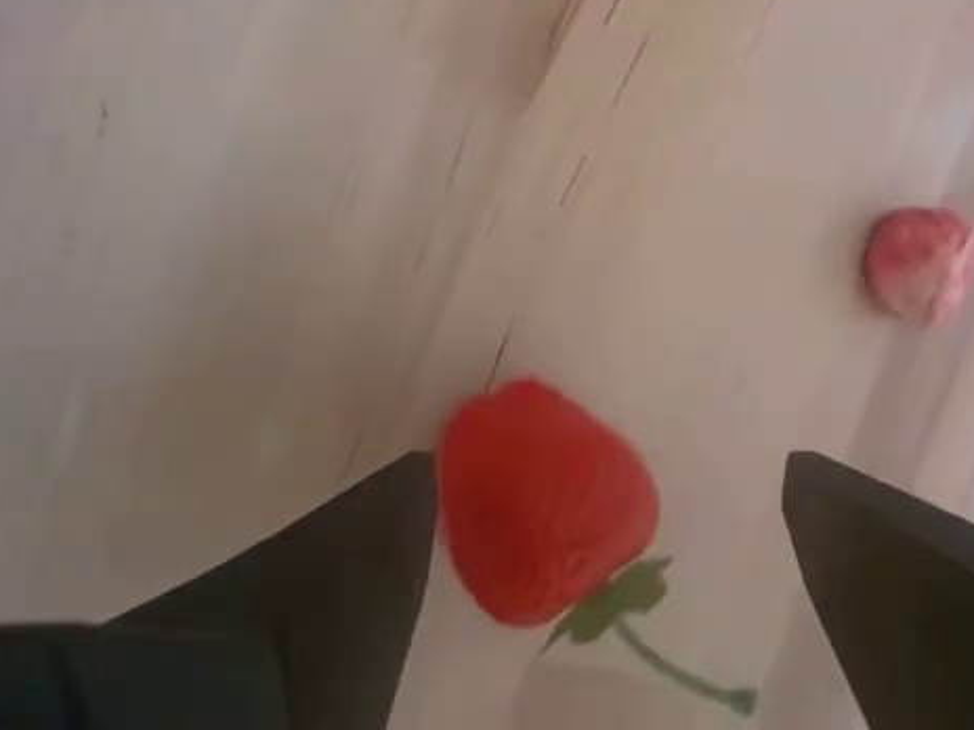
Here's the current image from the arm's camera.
The red strawberry seen at x=544, y=502 right of the gripper? Answer yes or no.
=> No
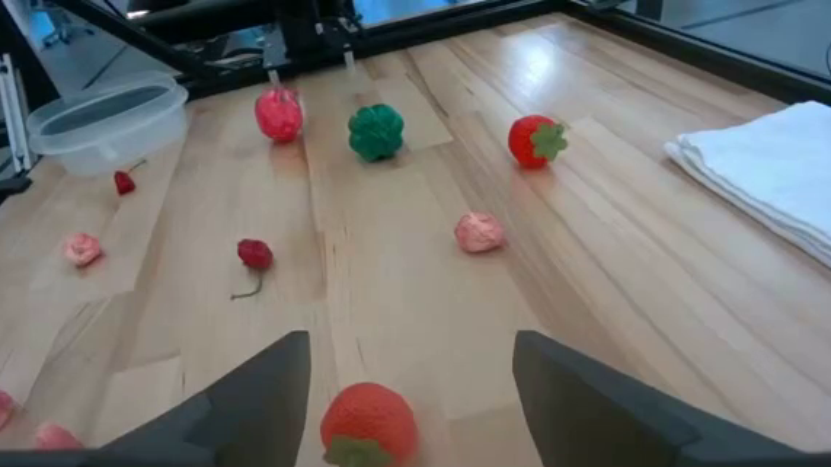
The tomato seen at x=367, y=422 right of the gripper? Answer yes or no.
=> No
